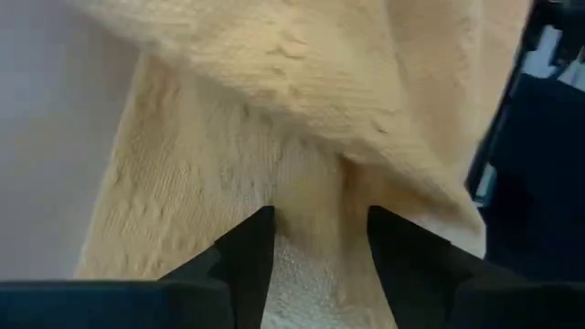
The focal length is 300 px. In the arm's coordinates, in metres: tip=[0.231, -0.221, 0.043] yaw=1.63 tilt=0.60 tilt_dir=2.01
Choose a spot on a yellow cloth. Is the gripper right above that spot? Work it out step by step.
Yellow cloth: at (311, 197)
Where the gripper would land: (322, 218)
Gap right in the image ≈ -0.005 m
Gap up in the image ≈ 0.008 m
Image right, in the arm's axes = (cos(yaw), sin(yaw)) = (cos(1.63), sin(1.63)) = (-0.059, 0.998)
Image up, in the arm's axes = (-sin(yaw), cos(yaw)) = (-0.998, -0.059)
Move = gap right × image right + gap up × image up = -0.005 × (-0.059, 0.998) + 0.008 × (-0.998, -0.059) = (-0.008, -0.005) m
New position = tip + move = (0.231, -0.221) + (-0.008, -0.005) = (0.223, -0.226) m
Distance to move = √((-0.008)² + (-0.005)²) = 0.009 m
Lined up (within 0.02 m)? 0.009 < 0.02, so yes
